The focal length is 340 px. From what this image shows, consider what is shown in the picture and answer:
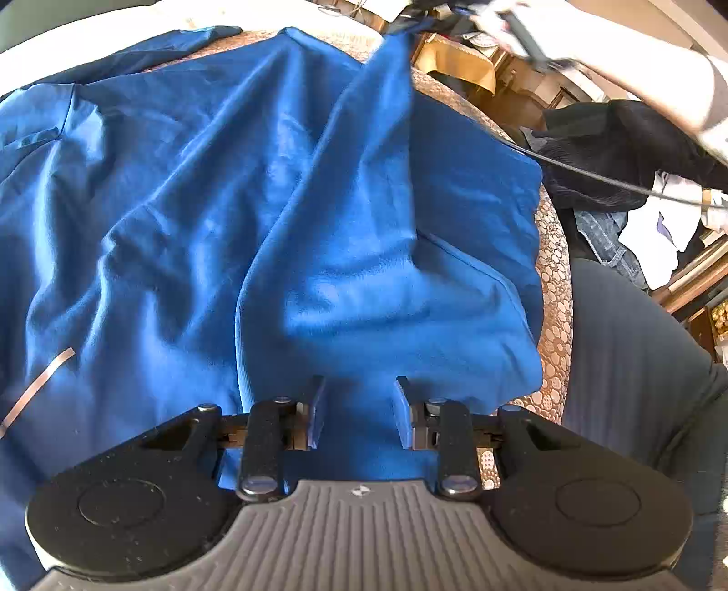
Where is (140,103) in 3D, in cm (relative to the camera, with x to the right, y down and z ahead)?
(-20.7, -18.8, 22.9)

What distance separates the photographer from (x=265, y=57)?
1.123ft

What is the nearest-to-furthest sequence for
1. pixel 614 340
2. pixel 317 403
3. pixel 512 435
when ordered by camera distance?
pixel 512 435 → pixel 317 403 → pixel 614 340

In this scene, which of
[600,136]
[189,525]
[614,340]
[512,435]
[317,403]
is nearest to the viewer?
[189,525]

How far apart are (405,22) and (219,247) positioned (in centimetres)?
31.6

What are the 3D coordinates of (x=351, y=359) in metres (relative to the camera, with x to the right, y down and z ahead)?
(-0.005, 0.027, 0.166)

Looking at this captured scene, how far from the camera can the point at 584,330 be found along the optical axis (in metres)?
0.310

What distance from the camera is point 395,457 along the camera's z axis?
0.477ft

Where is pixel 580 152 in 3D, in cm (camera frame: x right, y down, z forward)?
(38.8, -26.8, 46.5)

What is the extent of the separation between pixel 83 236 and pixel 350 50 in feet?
1.850

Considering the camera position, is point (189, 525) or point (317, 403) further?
point (317, 403)

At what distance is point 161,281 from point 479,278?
0.636 feet

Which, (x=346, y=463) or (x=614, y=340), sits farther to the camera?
(x=614, y=340)

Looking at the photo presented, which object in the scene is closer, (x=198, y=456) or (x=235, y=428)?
(x=198, y=456)

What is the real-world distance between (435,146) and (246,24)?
26.32 inches

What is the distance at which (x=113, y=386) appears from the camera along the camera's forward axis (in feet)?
0.407

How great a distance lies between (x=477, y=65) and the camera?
131.9 cm

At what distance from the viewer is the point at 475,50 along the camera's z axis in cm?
135.3

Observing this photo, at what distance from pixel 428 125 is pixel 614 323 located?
317 millimetres

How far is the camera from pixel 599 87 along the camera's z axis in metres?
1.982

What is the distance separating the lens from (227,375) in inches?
5.99

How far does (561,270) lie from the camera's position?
1.056 ft

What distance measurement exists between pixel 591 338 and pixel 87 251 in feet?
1.438
